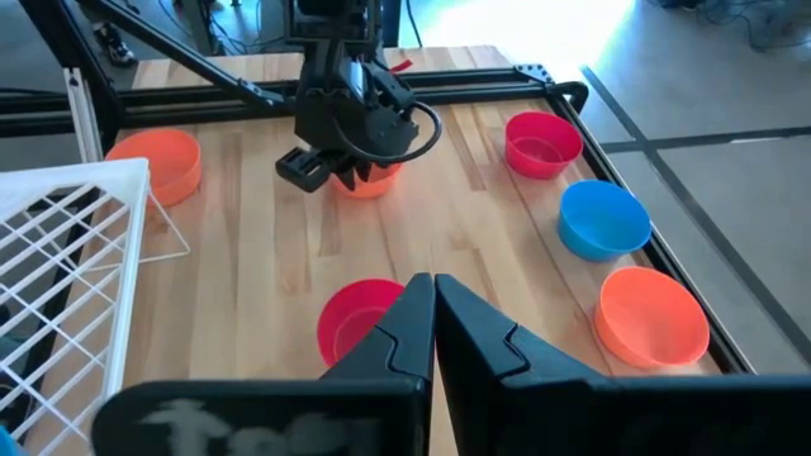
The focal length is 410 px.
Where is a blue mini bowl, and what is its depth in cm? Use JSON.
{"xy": [603, 221], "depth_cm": 57.8}
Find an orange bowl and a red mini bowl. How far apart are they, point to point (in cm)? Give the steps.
Orange bowl: at (651, 324), depth ~ 48.9 cm
Red mini bowl: at (359, 304), depth ~ 47.4 cm
Difference in the image plane ~ 34.8 cm
Depth difference = 48.9 - 47.4 = 1.5 cm
Total distance = sqrt(difference in the image plane**2 + depth difference**2) = sqrt(34.8**2 + 1.5**2) = 34.8 cm
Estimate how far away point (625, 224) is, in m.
0.558
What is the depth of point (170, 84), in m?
0.698
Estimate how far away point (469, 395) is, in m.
0.079
